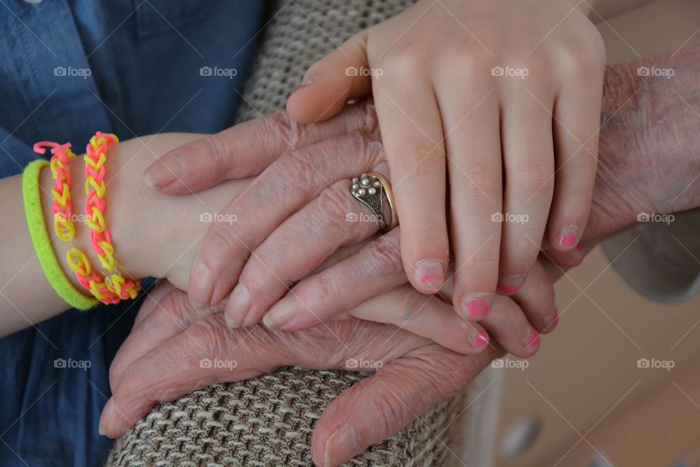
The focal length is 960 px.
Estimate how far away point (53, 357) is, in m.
0.321
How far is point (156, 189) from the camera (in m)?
0.302
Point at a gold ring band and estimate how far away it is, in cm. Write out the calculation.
Pixel: (389, 198)
Endpoints: (378, 172), (395, 226)
Size in the image = sqrt((395 - 378)**2 + (226 - 172)**2) = 57 px
Physical size ~ 1.7 cm
Depth = focal length * physical size / size in the image = 960 * 1.7 / 57 = 28.6 cm
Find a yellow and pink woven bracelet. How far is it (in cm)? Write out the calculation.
Pixel: (93, 222)
Endpoints: (68, 143), (93, 303)
Size in the image = sqrt((93 - 68)**2 + (303 - 143)**2) = 162 px
Physical size ~ 5.1 cm
Depth = focal length * physical size / size in the image = 960 * 5.1 / 162 = 30.2 cm
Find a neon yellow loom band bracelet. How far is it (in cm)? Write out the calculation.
Pixel: (45, 241)
Endpoints: (25, 169), (73, 306)
Size in the image = sqrt((73 - 25)**2 + (306 - 169)**2) = 145 px
Physical size ~ 4.5 cm
Depth = focal length * physical size / size in the image = 960 * 4.5 / 145 = 29.8 cm
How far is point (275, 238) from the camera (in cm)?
29.0
